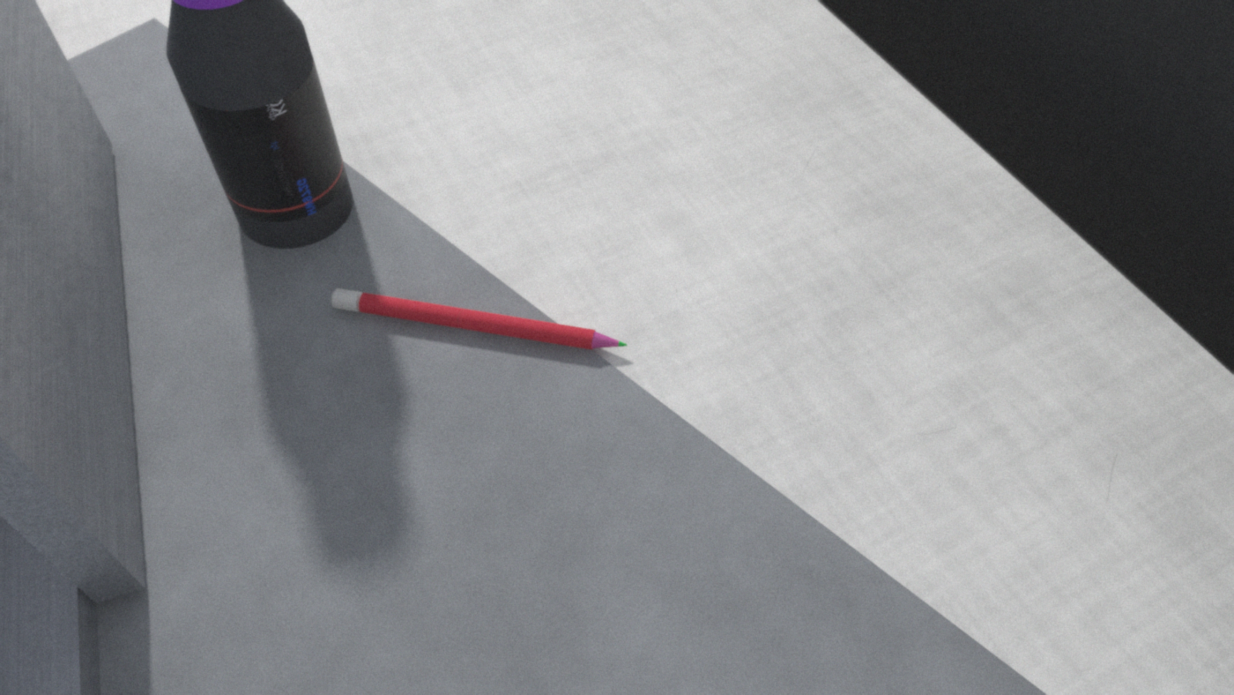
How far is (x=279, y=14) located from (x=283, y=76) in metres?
0.020

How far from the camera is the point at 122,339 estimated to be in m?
0.343

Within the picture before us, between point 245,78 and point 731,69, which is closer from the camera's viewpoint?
point 245,78

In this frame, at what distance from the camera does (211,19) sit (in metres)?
0.305

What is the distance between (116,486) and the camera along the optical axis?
0.293m

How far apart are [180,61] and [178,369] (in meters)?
0.106

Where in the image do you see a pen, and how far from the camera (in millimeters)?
(472, 319), 350 millimeters

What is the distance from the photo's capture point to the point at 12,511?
24.3cm

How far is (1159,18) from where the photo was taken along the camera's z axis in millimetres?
398

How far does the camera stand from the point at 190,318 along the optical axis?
0.358 metres

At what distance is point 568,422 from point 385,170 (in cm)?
14.9

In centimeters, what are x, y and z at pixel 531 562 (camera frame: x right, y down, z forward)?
(-2.7, 6.7, 30.2)

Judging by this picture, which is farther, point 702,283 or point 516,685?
point 702,283

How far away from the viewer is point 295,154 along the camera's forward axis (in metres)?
0.347

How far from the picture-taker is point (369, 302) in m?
0.354

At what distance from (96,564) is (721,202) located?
25.8 centimetres

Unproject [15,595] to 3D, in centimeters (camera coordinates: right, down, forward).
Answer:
(-17.4, 7.2, 27.9)

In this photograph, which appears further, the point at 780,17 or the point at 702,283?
the point at 780,17
